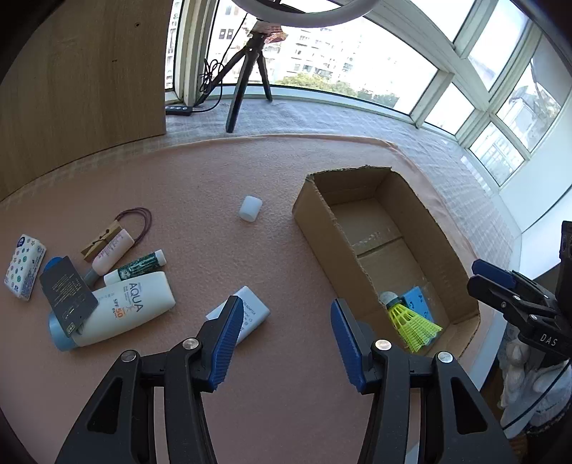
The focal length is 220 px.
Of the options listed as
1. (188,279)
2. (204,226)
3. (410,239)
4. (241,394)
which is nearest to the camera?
(241,394)

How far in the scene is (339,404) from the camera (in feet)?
0.559

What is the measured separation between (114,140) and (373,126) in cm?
64.0

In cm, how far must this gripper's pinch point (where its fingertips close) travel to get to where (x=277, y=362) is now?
9.0

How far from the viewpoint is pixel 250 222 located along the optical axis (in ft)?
0.824

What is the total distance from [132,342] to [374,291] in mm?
222

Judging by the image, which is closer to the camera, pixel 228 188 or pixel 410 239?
pixel 228 188

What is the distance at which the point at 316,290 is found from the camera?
0.230 metres

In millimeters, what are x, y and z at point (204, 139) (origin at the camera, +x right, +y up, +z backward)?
(-135, 171, -312)

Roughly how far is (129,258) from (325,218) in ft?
0.678

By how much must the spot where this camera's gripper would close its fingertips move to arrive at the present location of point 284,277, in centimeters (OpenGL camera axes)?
(-0.2, 0.0, -9.8)

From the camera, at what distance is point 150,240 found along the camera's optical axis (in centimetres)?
20.5

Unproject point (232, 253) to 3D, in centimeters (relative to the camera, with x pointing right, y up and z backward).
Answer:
(-5.7, -1.0, -22.6)

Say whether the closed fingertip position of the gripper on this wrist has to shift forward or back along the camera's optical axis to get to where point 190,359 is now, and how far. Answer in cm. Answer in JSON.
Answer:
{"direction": "back", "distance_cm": 6.3}

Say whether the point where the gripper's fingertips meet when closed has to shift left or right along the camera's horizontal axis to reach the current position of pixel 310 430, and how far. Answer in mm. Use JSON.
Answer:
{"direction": "right", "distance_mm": 22}

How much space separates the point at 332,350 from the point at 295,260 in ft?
0.343

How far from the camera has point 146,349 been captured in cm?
15.1

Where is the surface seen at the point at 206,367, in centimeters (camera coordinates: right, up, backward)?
(-2.9, -4.5, -6.8)

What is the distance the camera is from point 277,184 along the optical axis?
0.296m

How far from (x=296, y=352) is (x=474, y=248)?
0.506 metres

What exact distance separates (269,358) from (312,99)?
599 mm

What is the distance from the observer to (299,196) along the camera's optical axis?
0.244m

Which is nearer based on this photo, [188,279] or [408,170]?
[188,279]

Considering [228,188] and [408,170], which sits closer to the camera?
[228,188]

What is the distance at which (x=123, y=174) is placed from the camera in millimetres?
236

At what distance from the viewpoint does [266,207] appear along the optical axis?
0.270m

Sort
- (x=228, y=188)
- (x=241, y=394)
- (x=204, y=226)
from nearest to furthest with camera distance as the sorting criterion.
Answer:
(x=241, y=394)
(x=204, y=226)
(x=228, y=188)
